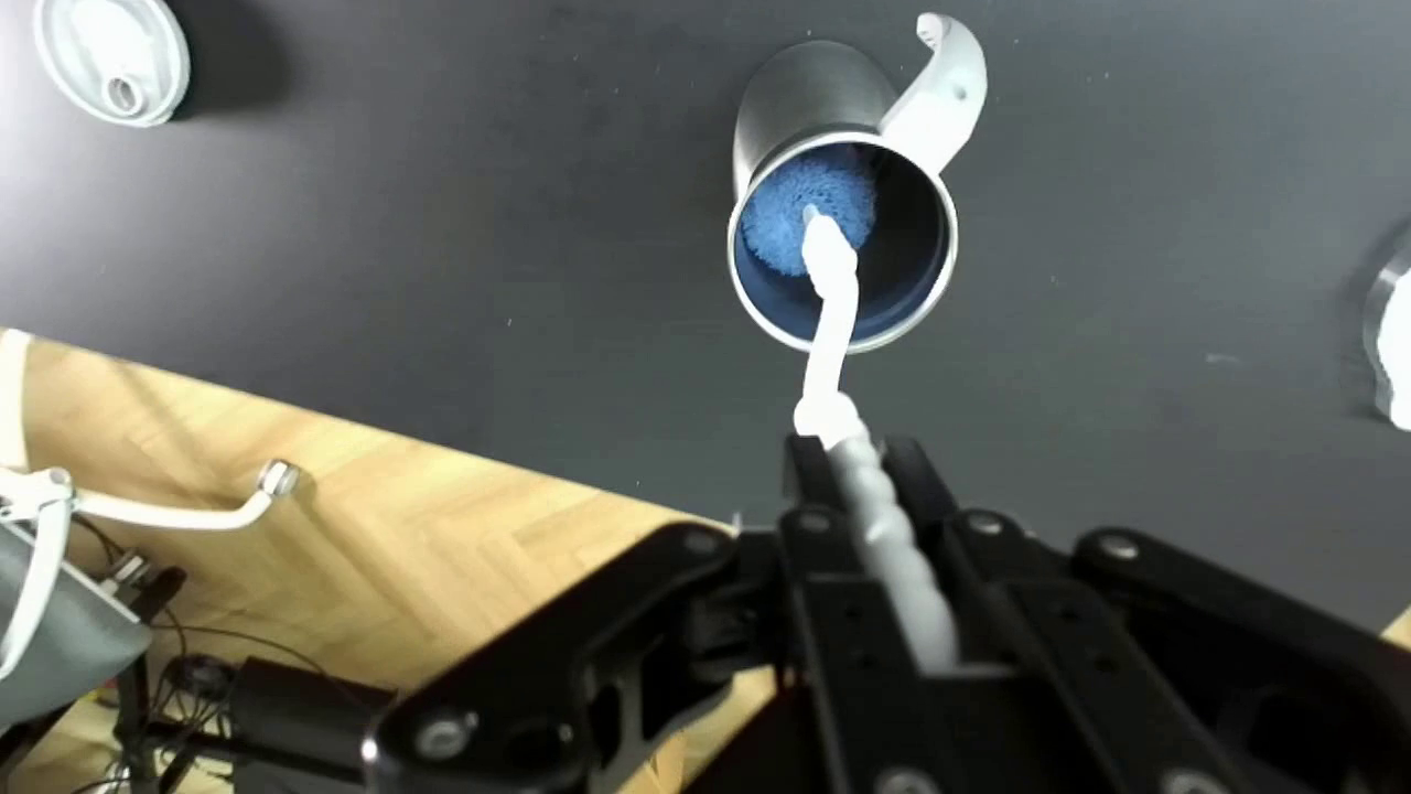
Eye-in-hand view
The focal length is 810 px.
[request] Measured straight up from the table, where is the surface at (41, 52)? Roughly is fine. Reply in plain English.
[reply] Measured up from the table, the surface at (41, 52) is at 0.02m.
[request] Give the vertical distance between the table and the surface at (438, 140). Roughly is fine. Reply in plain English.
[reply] Relative to the table, the height of the surface at (438, 140) is 0.00m.
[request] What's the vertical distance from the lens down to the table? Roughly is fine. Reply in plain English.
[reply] The lens's height over the table is 0.52m.
